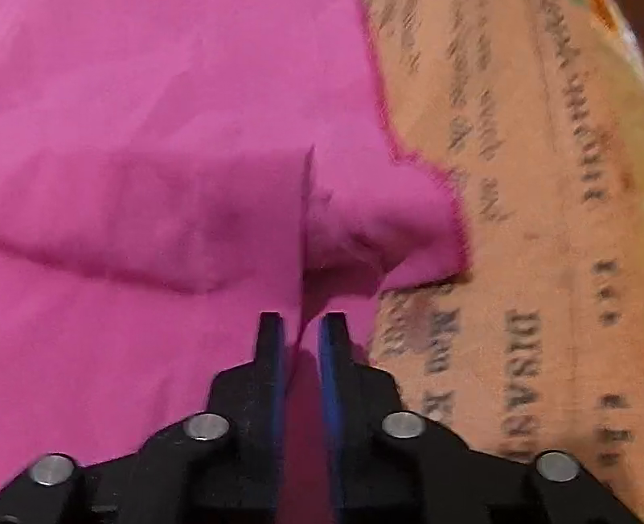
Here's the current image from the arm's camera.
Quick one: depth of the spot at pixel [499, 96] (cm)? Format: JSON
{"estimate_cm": 18.0}
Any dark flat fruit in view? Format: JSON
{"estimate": false}
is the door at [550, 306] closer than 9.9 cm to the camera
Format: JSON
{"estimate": null}
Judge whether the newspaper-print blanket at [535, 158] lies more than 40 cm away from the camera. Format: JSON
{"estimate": false}
